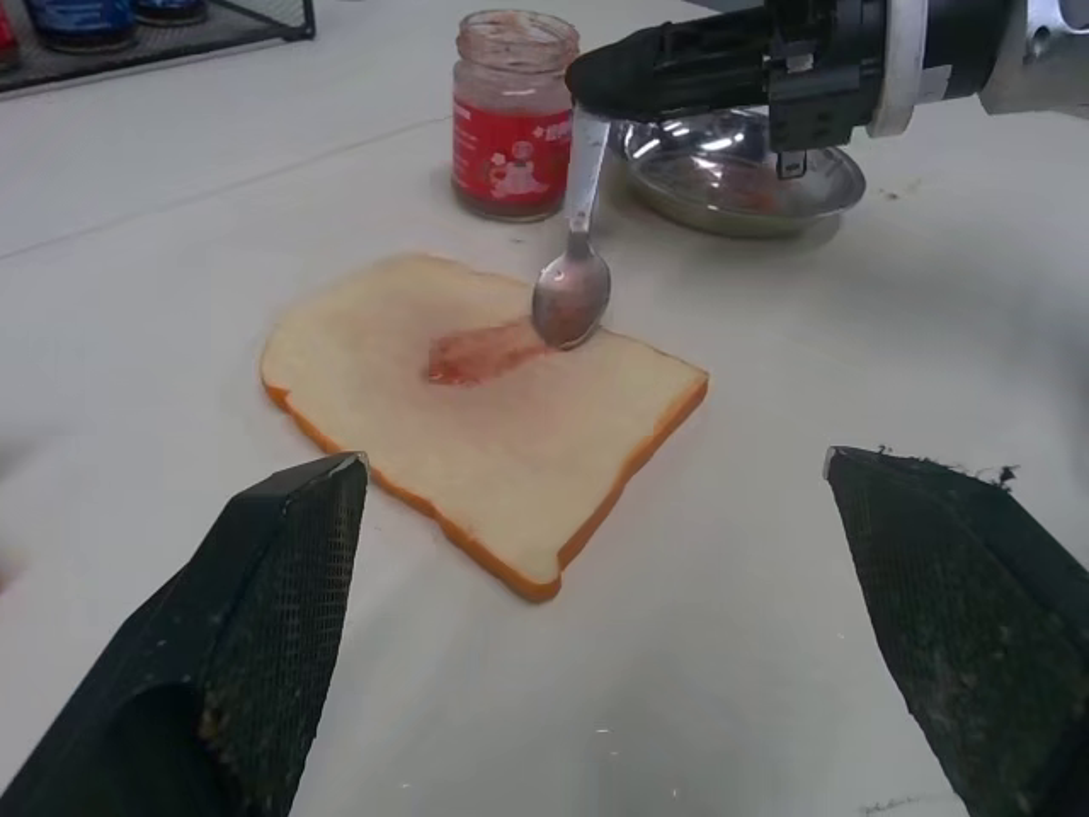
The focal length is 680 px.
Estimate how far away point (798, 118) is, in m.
0.219
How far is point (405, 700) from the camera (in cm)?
15.8
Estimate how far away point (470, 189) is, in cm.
31.6
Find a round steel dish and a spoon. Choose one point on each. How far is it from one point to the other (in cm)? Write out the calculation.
Round steel dish: at (741, 169), depth ≈ 38.0 cm
Spoon: at (574, 297), depth ≈ 23.9 cm
Gap across the image ≈ 14.1 cm
Depth gap = 38.0 − 23.9 = 14.1 cm
Distance = √(gap across the image² + depth gap²) = √(14.1² + 14.1²) = 19.9 cm
